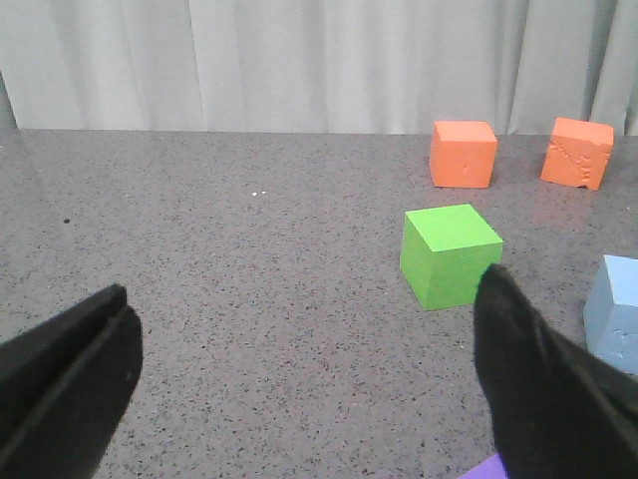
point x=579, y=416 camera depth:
7.1 cm
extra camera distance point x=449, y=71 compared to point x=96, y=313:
58.5 cm
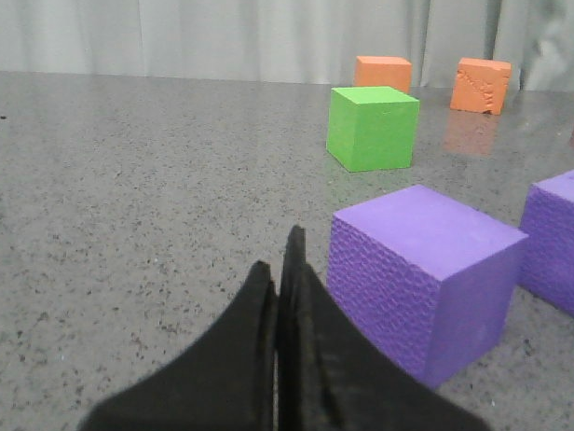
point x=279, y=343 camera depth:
11.1 cm
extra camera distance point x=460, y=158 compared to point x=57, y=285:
19.6 cm
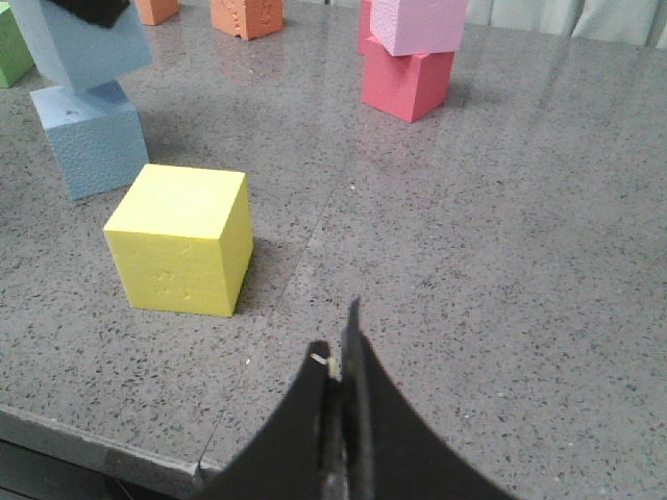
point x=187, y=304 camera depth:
29.7 cm
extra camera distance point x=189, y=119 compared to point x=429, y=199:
7.8 cm
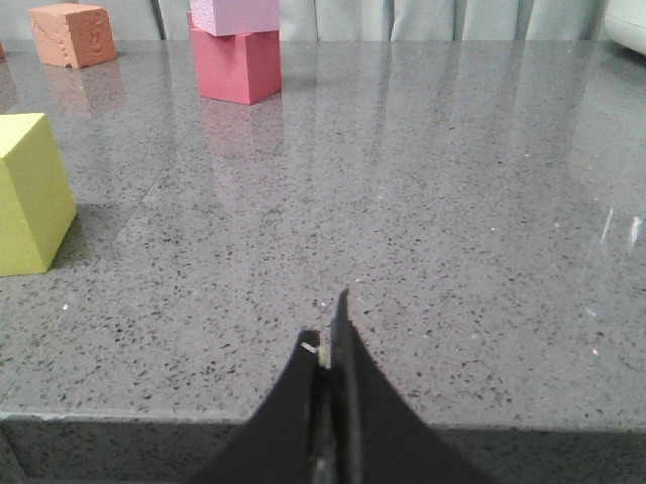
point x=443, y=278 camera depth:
24.1 cm
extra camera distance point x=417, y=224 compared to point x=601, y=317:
6.7 cm
